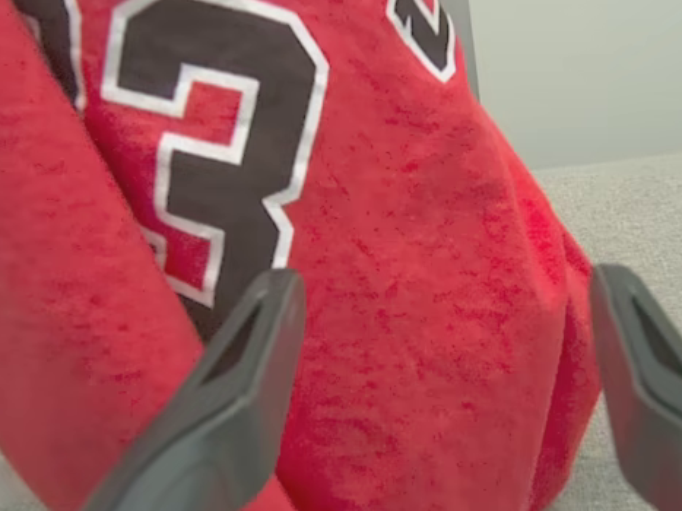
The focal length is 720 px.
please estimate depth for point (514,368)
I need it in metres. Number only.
0.182

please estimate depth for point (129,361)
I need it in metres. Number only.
0.146

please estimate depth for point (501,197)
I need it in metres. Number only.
0.171

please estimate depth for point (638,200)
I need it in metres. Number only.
0.403

